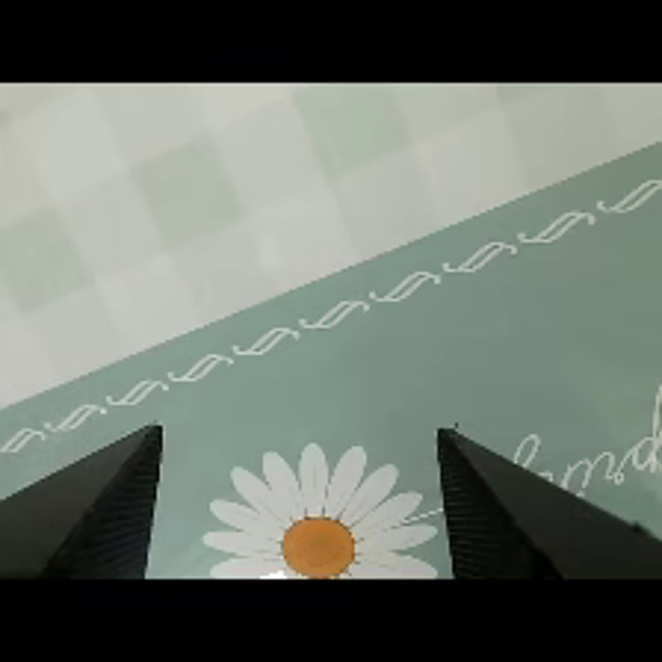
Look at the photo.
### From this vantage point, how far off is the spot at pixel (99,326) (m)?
Looks like 0.339 metres.

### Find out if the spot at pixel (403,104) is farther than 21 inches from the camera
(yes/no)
no

